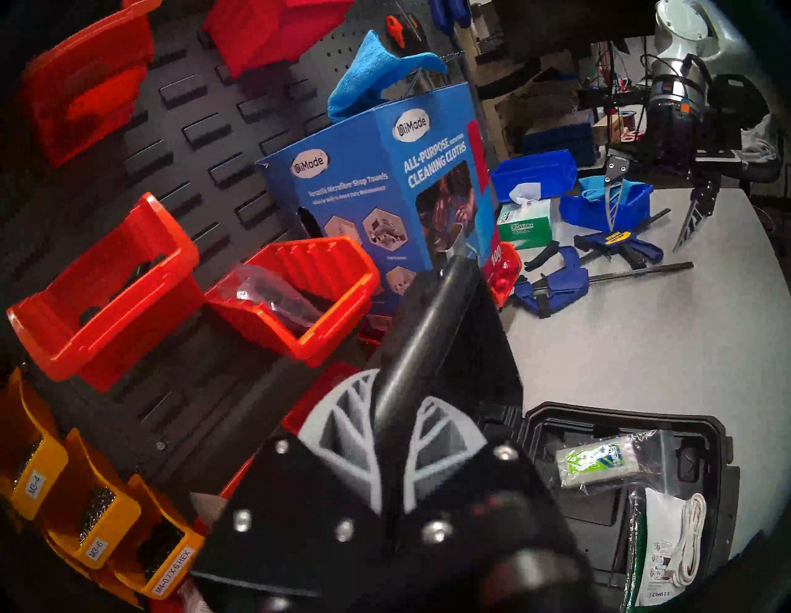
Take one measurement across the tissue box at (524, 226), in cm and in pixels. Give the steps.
True size ≈ 9.6 cm
Opposite edges: (523, 207), (527, 247)
Size in the image = √((527 − 523)² + (247 − 207)²) = 40 px
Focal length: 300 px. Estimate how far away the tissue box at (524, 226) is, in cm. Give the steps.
Distance = focal length × true size ÷ size in the image = 300 × 9.6 ÷ 40 = 72.0 cm
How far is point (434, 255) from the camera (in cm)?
28.0
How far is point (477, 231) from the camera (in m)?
0.345
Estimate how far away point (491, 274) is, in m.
0.393
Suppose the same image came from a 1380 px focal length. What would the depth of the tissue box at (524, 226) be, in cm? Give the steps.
Distance = focal length × true size ÷ size in the image = 1380 × 9.6 ÷ 40 = 331.2 cm
